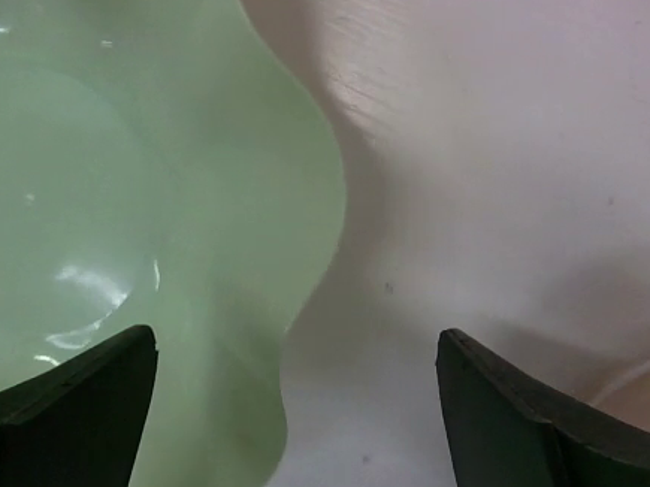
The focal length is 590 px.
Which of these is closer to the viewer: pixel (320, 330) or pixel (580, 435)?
pixel (580, 435)

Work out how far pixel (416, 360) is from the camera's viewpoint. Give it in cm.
19.4

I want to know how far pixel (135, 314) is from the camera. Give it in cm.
20.4

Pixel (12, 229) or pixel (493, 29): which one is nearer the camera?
pixel (493, 29)

